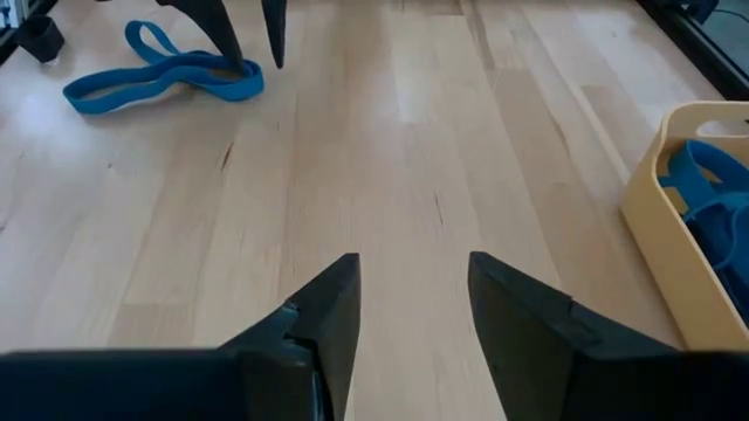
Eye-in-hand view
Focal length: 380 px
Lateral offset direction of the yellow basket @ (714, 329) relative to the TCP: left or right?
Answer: Right
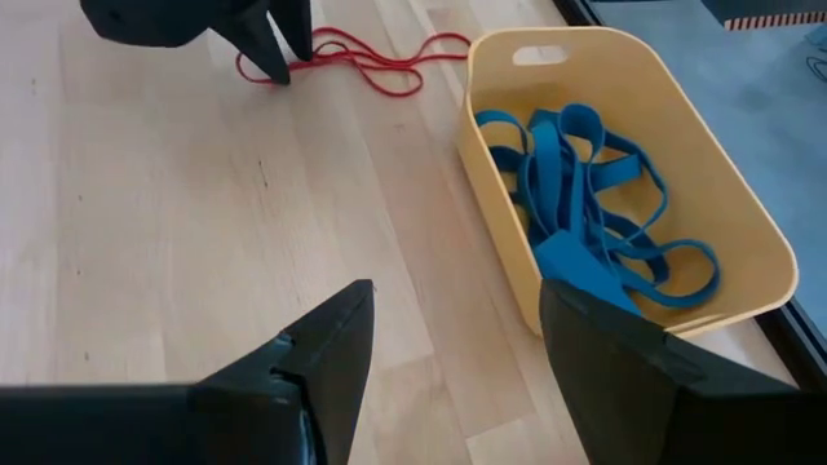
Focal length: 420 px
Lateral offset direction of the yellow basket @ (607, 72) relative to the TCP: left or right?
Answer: Right
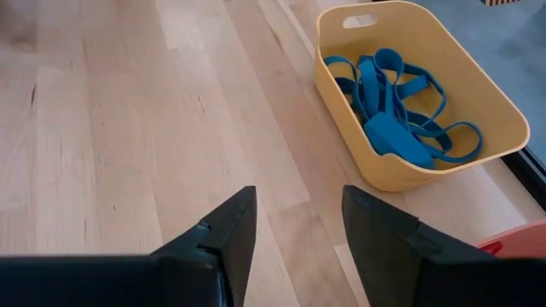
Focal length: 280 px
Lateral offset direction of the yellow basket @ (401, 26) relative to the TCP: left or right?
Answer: Right
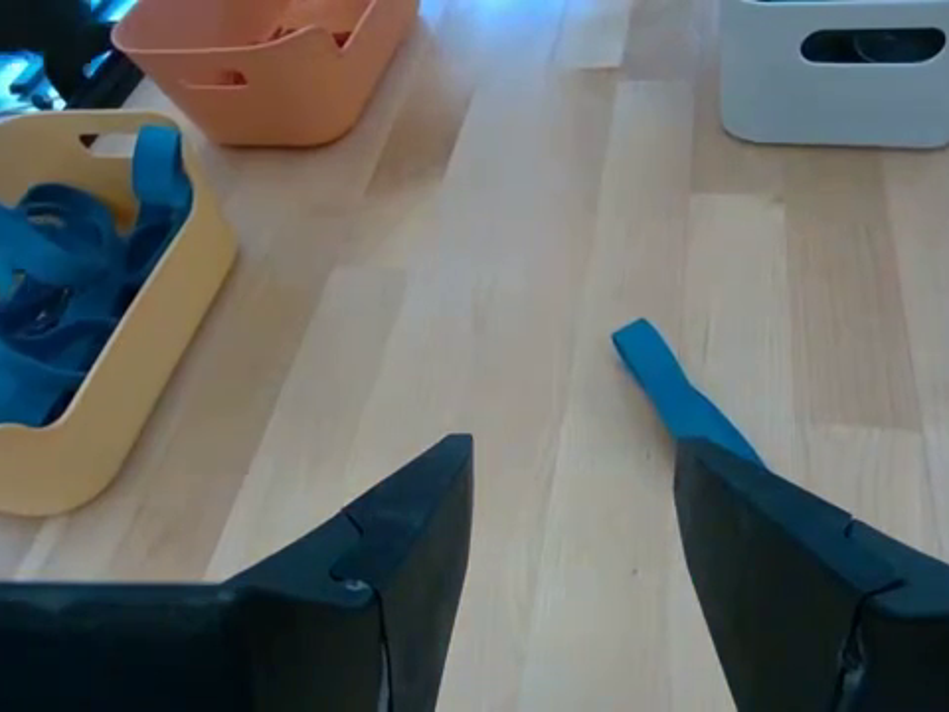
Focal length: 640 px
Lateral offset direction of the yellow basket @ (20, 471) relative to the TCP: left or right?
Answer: Left
